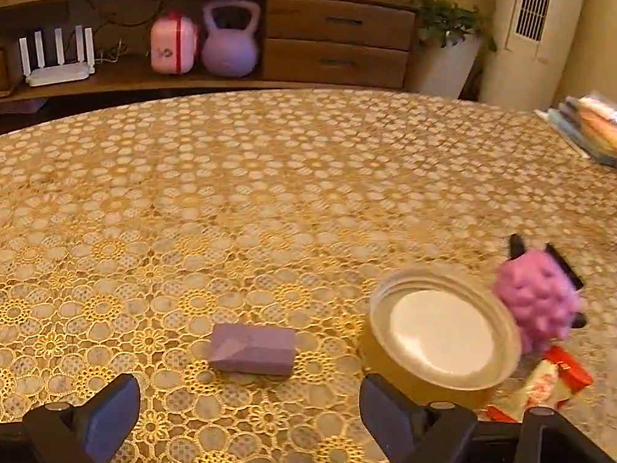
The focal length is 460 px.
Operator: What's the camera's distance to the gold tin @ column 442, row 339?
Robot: I'd estimate 19 cm.
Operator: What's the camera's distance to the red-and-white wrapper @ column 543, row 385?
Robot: I'd estimate 18 cm.
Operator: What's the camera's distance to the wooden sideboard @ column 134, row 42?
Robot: I'd estimate 151 cm.
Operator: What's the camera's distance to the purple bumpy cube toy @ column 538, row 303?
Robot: I'd estimate 19 cm.
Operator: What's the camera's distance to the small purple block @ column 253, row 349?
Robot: I'd estimate 20 cm.
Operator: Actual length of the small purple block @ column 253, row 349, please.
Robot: 4 cm, roughly.
